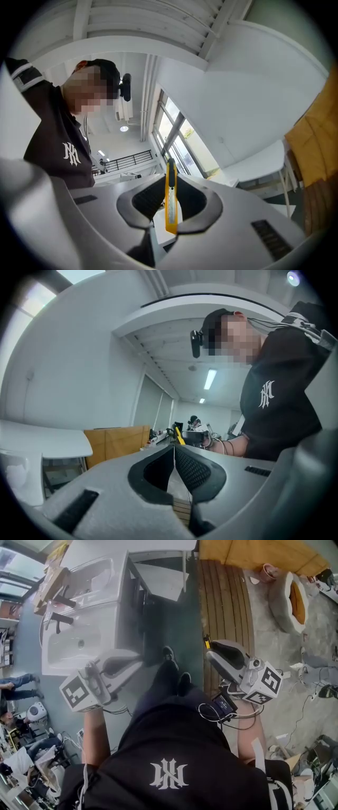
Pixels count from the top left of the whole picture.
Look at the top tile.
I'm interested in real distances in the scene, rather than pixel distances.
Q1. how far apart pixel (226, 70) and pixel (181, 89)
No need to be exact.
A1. 1.3 metres

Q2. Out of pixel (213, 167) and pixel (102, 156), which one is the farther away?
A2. pixel (102, 156)

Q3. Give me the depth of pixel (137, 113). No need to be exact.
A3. 5.3 metres

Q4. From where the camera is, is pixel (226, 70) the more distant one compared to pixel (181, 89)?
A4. no

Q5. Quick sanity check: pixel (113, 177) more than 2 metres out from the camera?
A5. yes

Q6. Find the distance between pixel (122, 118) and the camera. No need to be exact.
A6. 4.6 metres

